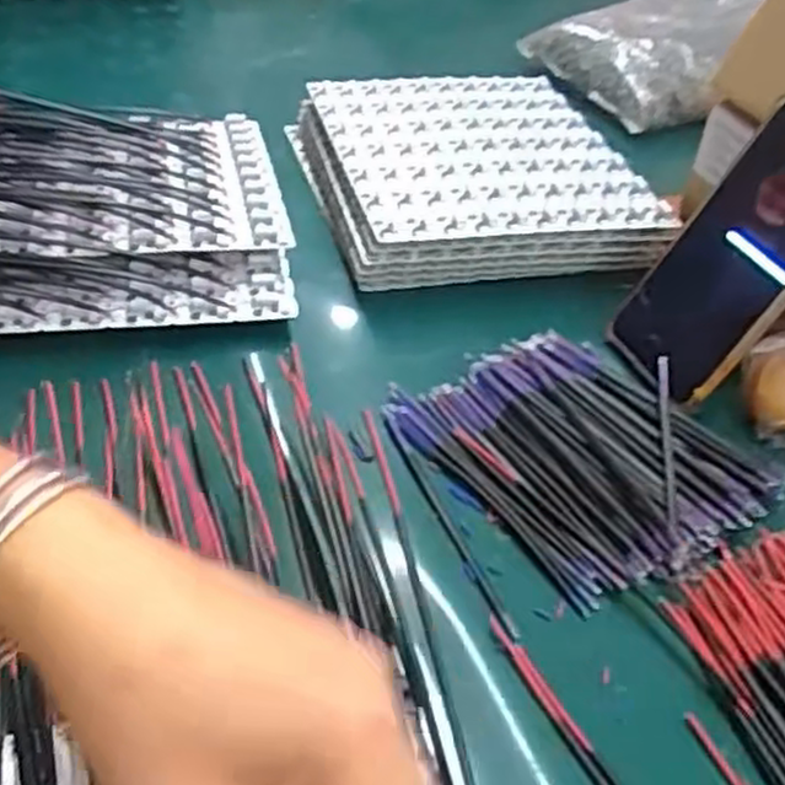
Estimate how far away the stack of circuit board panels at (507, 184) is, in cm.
65.4
